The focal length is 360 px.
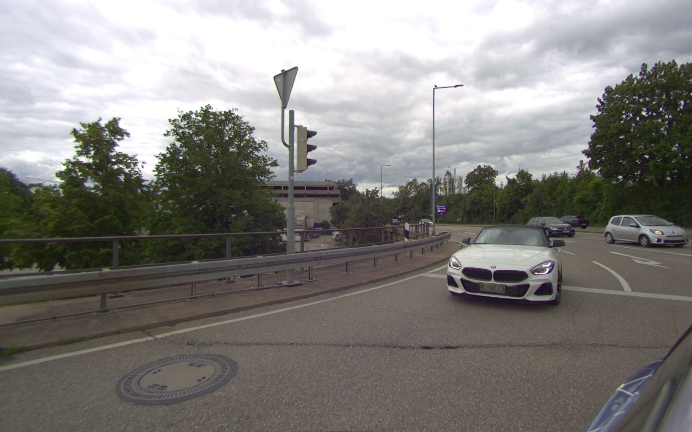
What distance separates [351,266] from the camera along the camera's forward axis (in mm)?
9892

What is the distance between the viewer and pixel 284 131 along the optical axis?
24.2ft

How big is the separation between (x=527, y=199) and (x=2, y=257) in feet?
220

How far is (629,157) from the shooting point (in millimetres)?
34897

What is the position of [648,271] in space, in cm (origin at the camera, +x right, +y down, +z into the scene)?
(785, 147, 914)

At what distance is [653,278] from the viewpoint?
8.14 metres

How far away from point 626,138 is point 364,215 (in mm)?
27978

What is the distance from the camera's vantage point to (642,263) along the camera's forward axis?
418 inches

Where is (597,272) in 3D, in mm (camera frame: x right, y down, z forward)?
(6507, 1487, 9108)

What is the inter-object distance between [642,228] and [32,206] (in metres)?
33.9

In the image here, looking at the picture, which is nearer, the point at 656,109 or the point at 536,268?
the point at 536,268

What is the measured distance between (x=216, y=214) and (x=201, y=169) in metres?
2.59

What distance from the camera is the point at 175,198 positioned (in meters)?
22.3

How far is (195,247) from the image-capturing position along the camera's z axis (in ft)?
58.6

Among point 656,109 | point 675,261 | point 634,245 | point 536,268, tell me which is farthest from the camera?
point 656,109

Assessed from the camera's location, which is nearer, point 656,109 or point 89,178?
point 89,178

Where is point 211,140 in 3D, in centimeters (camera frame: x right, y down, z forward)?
(-747, -397, 2058)

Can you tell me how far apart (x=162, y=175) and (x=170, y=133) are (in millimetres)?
4810

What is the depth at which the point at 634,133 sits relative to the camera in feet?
128

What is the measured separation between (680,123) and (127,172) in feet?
147

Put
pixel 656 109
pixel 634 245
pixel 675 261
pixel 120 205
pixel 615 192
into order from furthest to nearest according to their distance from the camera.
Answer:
1. pixel 615 192
2. pixel 656 109
3. pixel 120 205
4. pixel 634 245
5. pixel 675 261

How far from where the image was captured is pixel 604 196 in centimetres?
4559

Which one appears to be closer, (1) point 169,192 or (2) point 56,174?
(1) point 169,192
